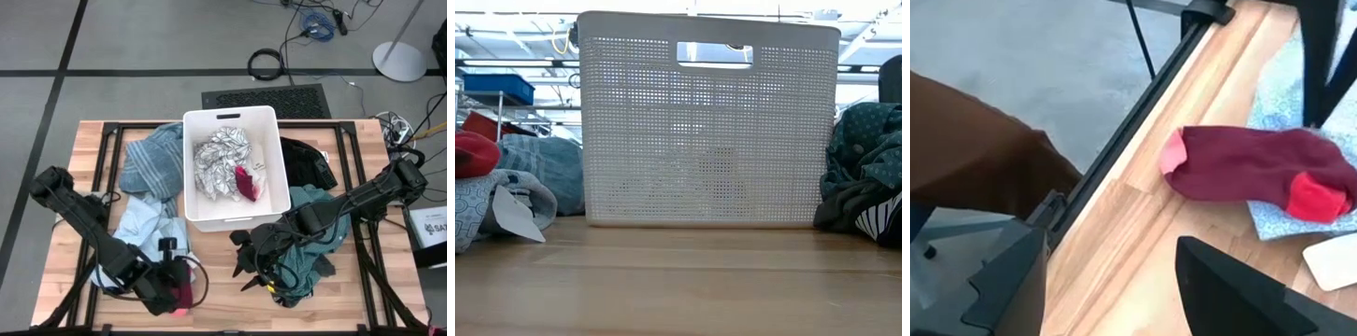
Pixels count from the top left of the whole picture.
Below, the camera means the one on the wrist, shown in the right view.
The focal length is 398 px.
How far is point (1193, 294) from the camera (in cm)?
9.4
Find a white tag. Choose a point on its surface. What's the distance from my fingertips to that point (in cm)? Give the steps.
Where the fingertips would meet: at (1115, 251), depth ≈ 10.9 cm
White tag: at (1348, 258), depth ≈ 29.3 cm
Forward = object depth − fingertip depth = 29.3 − 10.9 = 18.4 cm
Right of the fingertips ≈ 19.2 cm
Down from the fingertips ≈ 3.7 cm
Straight-line distance = √(forward² + right² + down²) = √(18.4² + 19.2² + 3.7²) = 26.8 cm
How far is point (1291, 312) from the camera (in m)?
0.065
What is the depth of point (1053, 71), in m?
1.581
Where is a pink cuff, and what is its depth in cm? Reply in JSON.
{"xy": [1173, 153], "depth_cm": 35.8}
